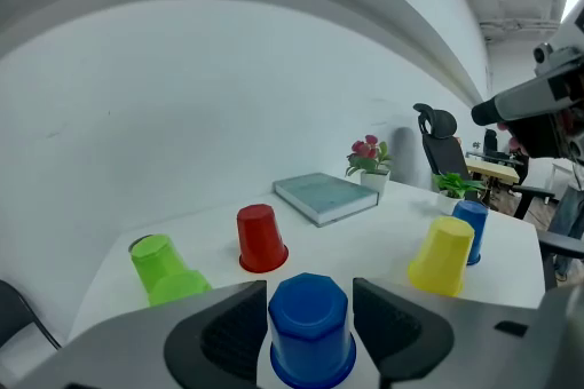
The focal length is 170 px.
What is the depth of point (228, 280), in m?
0.20
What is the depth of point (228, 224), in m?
0.34
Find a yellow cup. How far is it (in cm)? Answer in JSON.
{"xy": [438, 269], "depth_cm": 15.3}
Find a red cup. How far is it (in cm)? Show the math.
Location: (263, 253)
Endpoints: (239, 239), (279, 237)
Size in the image = √((279 - 239)² + (239 - 237)²) = 40 px
Real size ≈ 5.2 cm
Distance from the camera = focal length × real size / size in the image = 170 × 5.2 / 40 = 22.1 cm
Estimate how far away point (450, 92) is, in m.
1.15
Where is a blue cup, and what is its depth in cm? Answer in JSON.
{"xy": [467, 214], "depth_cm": 18.3}
